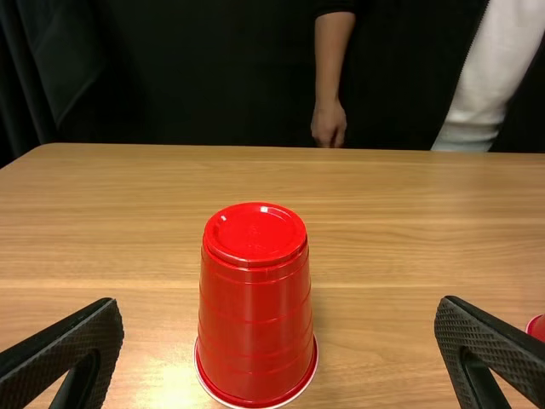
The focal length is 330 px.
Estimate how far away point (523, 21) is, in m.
0.565
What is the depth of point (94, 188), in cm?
46.0
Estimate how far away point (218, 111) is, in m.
0.660
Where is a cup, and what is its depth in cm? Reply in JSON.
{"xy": [256, 348], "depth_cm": 19.7}
